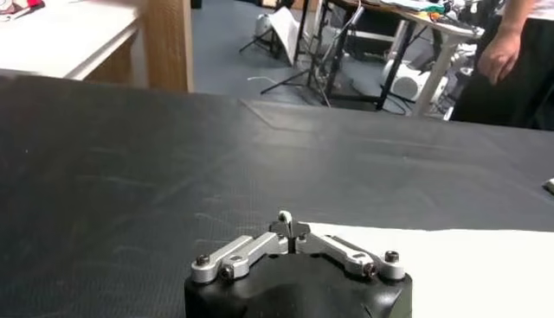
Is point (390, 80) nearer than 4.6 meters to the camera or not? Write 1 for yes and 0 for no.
1
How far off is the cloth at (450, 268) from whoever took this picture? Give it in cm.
It's roughly 21.6 centimeters from the lens.
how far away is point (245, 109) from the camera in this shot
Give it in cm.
It's 36.3 centimeters away.
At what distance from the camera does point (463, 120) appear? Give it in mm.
Approximately 1039 millimeters.
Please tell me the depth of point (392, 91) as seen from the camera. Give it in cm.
Estimated at 262.6 centimeters.
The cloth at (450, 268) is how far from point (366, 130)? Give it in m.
That's roughly 0.199 meters.
